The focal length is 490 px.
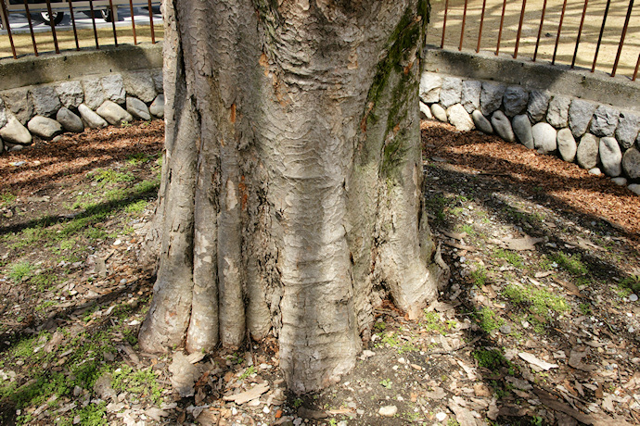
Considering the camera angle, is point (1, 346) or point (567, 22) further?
point (567, 22)

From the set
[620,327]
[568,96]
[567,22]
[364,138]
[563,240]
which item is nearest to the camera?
[364,138]

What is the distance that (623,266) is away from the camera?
3559 mm

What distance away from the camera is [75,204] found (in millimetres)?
4242

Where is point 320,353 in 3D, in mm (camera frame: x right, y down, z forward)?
(2, 741, 2582)

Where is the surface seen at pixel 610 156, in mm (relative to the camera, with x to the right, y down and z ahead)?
(2840, -557, 4785)

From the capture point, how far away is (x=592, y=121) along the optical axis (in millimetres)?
4855

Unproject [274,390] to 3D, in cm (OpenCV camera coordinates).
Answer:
(-24, 93, 258)

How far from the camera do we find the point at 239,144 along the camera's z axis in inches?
93.2

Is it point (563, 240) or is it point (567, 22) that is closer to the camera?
point (563, 240)

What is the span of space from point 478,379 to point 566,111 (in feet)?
11.6

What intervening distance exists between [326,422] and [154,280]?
5.20ft

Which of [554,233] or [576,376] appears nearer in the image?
[576,376]

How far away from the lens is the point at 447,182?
472cm

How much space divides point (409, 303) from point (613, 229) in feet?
7.03

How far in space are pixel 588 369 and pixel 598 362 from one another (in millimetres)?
96

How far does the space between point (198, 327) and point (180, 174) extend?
0.86m

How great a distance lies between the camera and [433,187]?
4594 millimetres

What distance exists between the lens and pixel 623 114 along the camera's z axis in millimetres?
4590

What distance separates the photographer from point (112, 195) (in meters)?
4.38

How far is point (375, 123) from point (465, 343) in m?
1.39

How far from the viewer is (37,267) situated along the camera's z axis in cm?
345

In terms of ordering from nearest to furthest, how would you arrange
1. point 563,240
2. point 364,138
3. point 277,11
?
point 277,11
point 364,138
point 563,240
